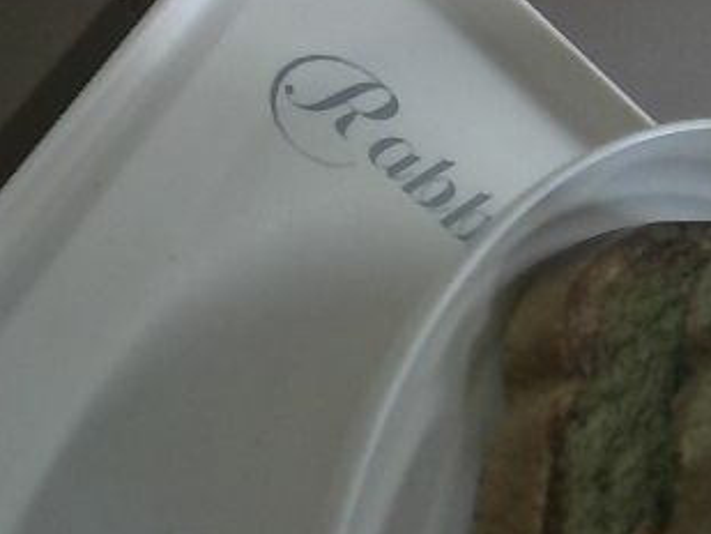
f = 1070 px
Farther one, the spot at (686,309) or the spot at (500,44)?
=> spot at (500,44)
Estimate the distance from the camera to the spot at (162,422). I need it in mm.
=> 196
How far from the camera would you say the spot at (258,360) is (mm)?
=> 209
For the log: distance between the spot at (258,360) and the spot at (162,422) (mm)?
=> 23
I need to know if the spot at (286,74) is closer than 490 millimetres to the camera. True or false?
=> true
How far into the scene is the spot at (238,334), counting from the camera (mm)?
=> 208
